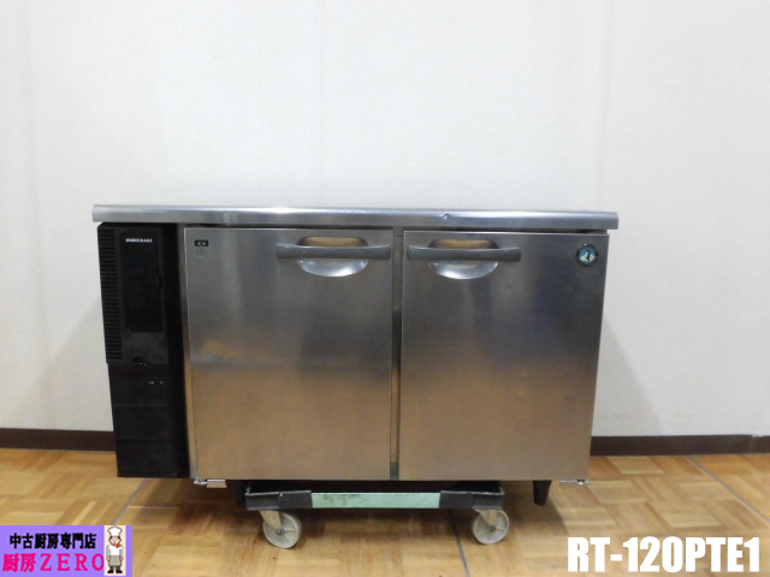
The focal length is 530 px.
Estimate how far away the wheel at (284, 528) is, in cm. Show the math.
Edges: (262, 530), (302, 530)
Real size ≈ 9.9 cm
Size in the image = 302 − 262 = 40 px
Distance from the camera = focal length × real size / size in the image = 530 × 9.9 / 40 = 131.2 cm
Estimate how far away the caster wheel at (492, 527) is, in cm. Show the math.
Edges: (471, 527), (509, 527)
Real size ≈ 9.7 cm
Size in the image = 509 − 471 = 38 px
Distance from the camera = focal length × real size / size in the image = 530 × 9.7 / 38 = 135.3 cm
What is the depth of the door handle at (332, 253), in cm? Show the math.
Edges: (275, 251), (391, 253)
Real size ≈ 26.3 cm
Size in the image = √((391 − 275)² + (253 − 251)²) = 116 px
Distance from the camera = focal length × real size / size in the image = 530 × 26.3 / 116 = 120.2 cm
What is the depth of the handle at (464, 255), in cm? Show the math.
Edges: (406, 253), (521, 255)
Real size ≈ 26.3 cm
Size in the image = √((521 − 406)² + (255 − 253)²) = 115 px
Distance from the camera = focal length × real size / size in the image = 530 × 26.3 / 115 = 121.2 cm
